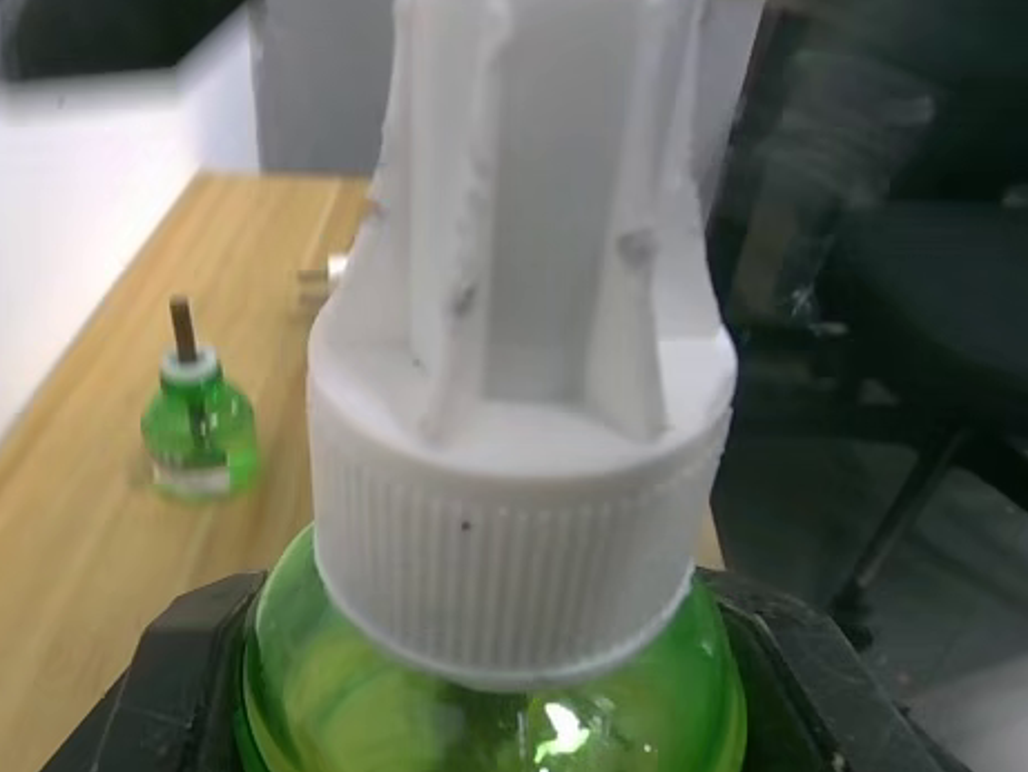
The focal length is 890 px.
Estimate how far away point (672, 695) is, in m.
0.07
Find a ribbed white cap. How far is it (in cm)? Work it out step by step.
Pixel: (527, 369)
Edge pixels: (313, 336), (725, 336)
Apparent size = 725 − 313 = 412 px
Real size ≈ 2.8 cm
Depth = focal length × real size / apparent size = 890 × 2.8 / 412 = 6.0 cm
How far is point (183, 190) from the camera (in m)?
0.55
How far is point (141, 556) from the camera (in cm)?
30.9
